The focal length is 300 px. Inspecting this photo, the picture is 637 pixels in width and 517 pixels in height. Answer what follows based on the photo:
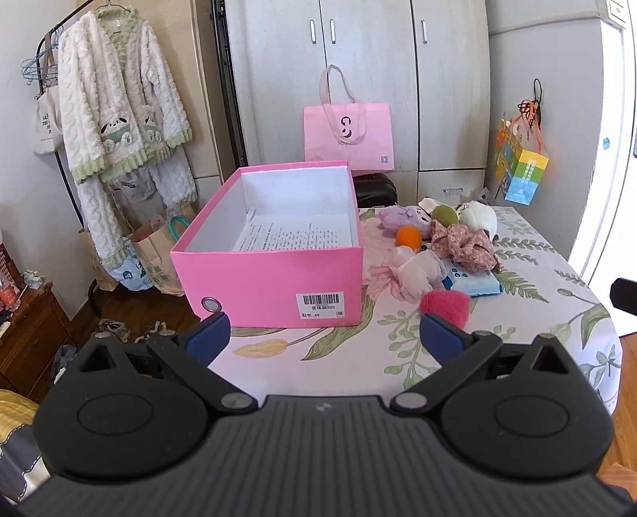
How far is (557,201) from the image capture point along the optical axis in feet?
2.290

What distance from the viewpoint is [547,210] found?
29.83 inches

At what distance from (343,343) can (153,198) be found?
1369 millimetres

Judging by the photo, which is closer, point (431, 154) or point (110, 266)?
point (110, 266)

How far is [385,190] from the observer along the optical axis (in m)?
1.018

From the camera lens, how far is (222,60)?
1051mm

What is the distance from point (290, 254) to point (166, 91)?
106.4 centimetres

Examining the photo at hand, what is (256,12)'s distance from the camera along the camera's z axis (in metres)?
0.830

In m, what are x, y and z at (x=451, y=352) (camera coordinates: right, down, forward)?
(0.050, 0.041, 0.101)

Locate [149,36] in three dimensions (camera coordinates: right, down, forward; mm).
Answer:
(-670, -817, 795)

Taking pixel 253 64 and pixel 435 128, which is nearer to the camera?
pixel 253 64

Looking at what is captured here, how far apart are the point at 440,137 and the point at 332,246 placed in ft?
3.015

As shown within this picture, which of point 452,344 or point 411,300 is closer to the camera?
point 452,344

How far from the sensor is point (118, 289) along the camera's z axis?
1433 millimetres

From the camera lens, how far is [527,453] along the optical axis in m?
0.036

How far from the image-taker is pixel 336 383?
0.269 metres

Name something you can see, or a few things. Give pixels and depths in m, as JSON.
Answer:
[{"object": "printed sheet", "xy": [295, 235], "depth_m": 0.516}]

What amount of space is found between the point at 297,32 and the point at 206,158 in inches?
26.90
